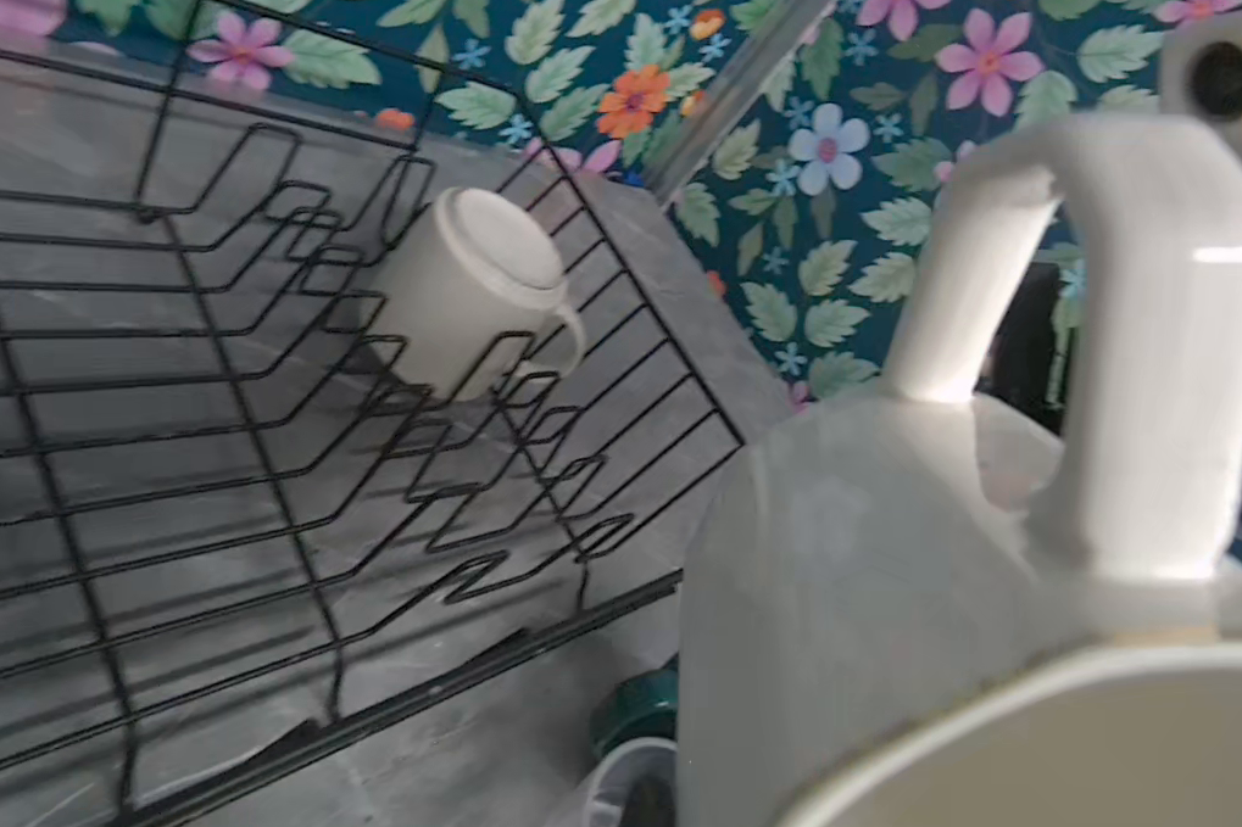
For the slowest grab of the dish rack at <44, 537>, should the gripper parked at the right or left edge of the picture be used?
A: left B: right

B: right

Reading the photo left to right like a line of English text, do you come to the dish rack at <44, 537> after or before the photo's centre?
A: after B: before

B: before

